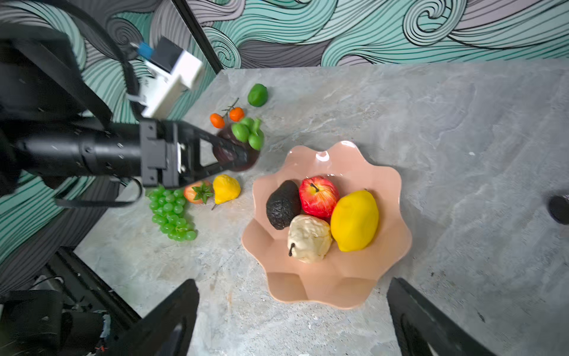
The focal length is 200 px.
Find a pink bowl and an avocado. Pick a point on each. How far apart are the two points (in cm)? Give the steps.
Pink bowl: at (338, 286), depth ≈ 26.4 cm
Avocado: at (283, 205), depth ≈ 31.4 cm
Gap across the image ≈ 12.0 cm
Depth gap = 31.4 − 26.4 = 5.0 cm
Straight-line distance = √(gap across the image² + depth gap²) = √(12.0² + 5.0²) = 13.0 cm
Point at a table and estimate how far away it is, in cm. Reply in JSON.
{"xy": [461, 123], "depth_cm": 38.1}
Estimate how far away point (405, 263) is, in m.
0.292
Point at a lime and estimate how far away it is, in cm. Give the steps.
Location: (258, 95)
Edges: (252, 105), (264, 86)
Span in the image = √((264 − 252)² + (105 − 86)²) = 22 px
Real span ≈ 6.2 cm
Depth = focal length × real span ÷ span in the image = 200 × 6.2 ÷ 22 = 56.4 cm
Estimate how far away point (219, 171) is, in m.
0.227
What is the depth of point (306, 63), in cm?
65.9
